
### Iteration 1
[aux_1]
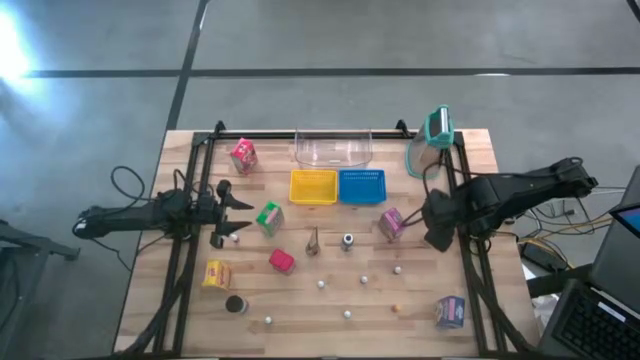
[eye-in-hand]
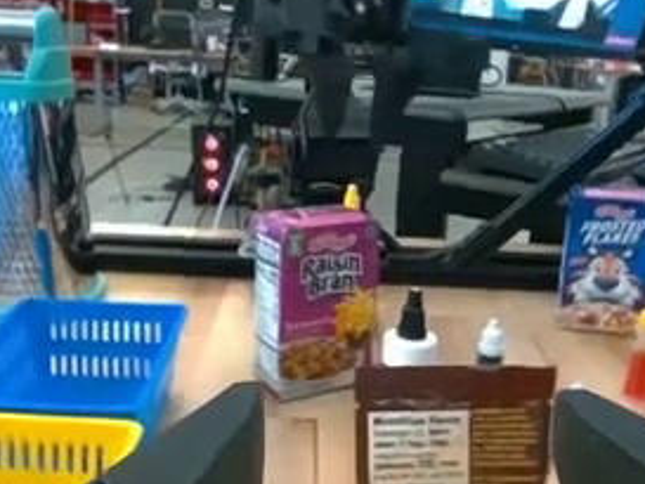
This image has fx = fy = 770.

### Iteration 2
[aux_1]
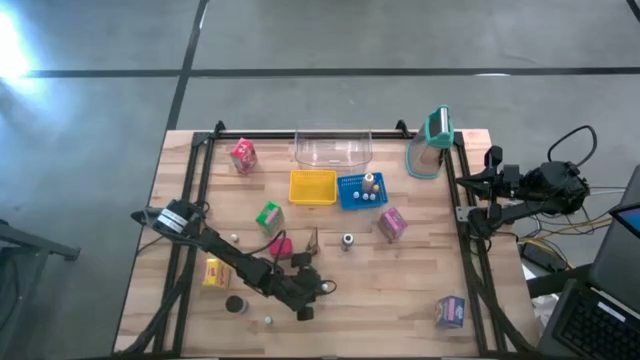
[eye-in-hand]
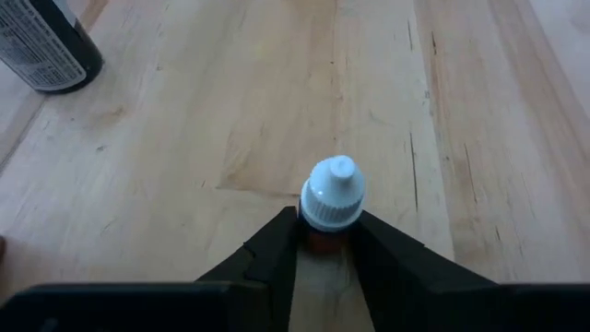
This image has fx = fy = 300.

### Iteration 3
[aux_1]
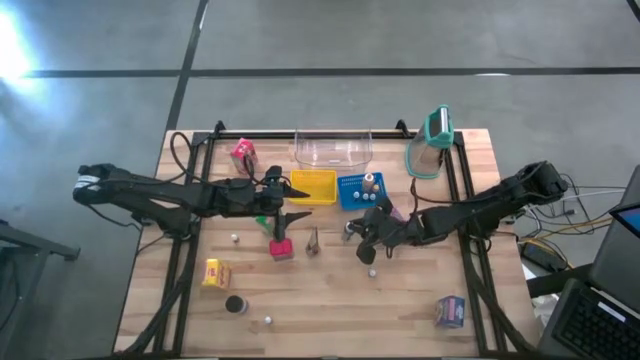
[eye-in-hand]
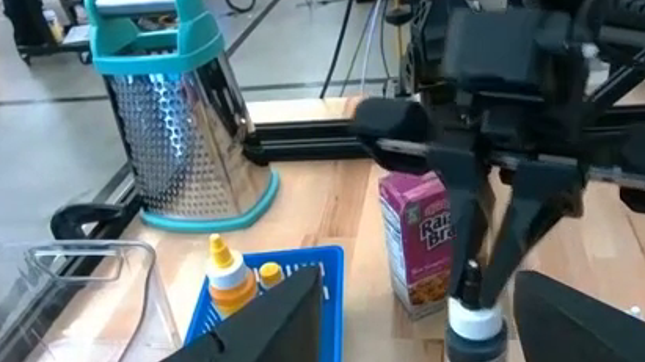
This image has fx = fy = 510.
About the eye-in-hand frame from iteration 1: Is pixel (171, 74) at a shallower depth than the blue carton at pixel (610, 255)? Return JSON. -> {"estimate": false}
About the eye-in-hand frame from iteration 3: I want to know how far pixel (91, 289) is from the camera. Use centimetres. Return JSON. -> {"estimate_cm": 51.9}
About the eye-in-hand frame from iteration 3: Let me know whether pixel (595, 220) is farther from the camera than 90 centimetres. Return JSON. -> {"estimate": false}
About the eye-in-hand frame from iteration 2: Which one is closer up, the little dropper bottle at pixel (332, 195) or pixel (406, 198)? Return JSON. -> {"estimate": "little dropper bottle at pixel (332, 195)"}
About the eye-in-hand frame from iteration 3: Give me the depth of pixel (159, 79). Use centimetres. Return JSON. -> {"estimate_cm": 49.4}
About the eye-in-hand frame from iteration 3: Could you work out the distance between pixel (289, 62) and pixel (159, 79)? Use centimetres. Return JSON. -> {"estimate_cm": 273.8}
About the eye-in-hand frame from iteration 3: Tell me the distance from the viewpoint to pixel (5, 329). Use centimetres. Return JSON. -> {"estimate_cm": 45.5}
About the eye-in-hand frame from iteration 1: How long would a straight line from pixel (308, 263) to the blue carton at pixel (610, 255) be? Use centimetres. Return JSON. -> {"estimate_cm": 33.9}
